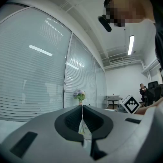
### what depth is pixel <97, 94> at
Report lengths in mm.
~1409 mm.

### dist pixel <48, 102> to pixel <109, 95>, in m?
~3.356 m.

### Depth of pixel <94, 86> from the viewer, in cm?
~137.8 cm.

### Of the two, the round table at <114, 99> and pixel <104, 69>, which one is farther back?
Pixel <104, 69>.

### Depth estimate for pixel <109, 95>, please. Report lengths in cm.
~286.2 cm.

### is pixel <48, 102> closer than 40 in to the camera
Yes.

